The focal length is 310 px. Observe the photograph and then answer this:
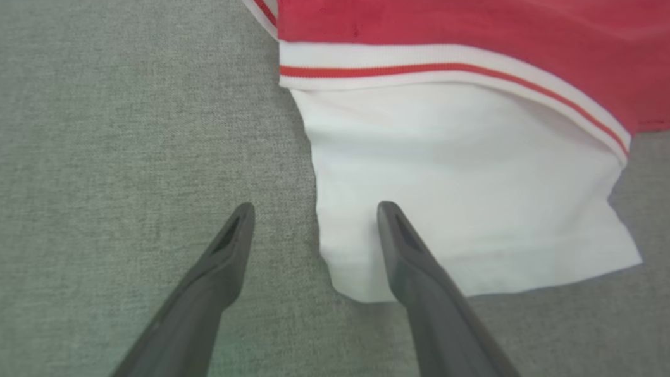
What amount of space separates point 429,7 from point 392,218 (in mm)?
87

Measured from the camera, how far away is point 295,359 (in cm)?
10.1

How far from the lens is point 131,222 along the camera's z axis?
10.8 centimetres

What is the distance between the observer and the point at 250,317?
0.338 feet

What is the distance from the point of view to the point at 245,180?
121 mm

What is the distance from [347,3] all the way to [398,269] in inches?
3.85

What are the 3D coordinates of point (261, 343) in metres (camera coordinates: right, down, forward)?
(-0.025, 0.053, 0.101)

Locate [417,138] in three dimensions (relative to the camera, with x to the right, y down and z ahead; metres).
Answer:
(0.031, -0.019, 0.120)

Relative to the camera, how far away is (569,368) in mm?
115

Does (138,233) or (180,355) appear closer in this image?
(180,355)

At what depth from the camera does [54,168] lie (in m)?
0.111

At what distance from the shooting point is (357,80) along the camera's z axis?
0.408ft

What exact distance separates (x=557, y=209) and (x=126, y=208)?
6.54 inches

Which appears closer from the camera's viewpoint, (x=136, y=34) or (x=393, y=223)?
(x=393, y=223)

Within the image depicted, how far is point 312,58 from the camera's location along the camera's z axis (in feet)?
0.395

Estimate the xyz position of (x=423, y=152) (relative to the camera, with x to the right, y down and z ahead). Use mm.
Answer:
(34, -14, 123)

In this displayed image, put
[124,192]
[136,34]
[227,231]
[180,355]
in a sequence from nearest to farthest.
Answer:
[180,355]
[227,231]
[124,192]
[136,34]

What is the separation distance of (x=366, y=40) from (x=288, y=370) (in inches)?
4.96

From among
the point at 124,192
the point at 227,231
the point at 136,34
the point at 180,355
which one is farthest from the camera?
the point at 136,34

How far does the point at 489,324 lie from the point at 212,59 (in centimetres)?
16.4

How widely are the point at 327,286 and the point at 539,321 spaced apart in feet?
0.275

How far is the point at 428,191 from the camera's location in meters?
0.124
